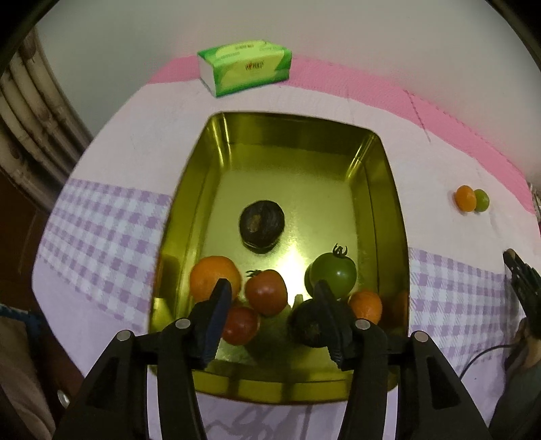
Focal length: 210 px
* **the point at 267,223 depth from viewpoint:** 15.7 cm
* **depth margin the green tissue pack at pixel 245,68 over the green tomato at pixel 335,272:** 9.7 cm
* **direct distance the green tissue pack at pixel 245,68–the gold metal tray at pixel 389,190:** 26.0 cm
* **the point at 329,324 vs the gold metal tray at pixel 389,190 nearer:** the point at 329,324
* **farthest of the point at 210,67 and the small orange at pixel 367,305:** the point at 210,67
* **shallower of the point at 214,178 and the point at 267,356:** the point at 267,356
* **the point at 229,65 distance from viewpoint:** 22.4 cm
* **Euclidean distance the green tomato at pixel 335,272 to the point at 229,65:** 29.3 cm
